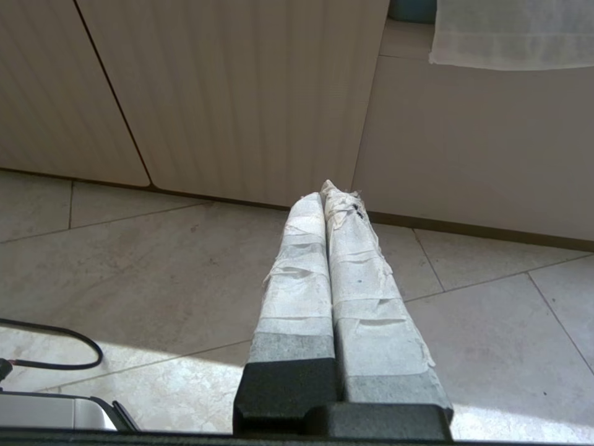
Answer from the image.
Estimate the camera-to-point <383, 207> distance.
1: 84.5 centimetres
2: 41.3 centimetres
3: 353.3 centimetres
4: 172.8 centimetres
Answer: 1: 84.5 centimetres
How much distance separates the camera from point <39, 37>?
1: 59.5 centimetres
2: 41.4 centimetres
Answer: 1: 59.5 centimetres
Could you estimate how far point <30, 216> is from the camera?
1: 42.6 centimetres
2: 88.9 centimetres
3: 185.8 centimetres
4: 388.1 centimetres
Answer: 2: 88.9 centimetres
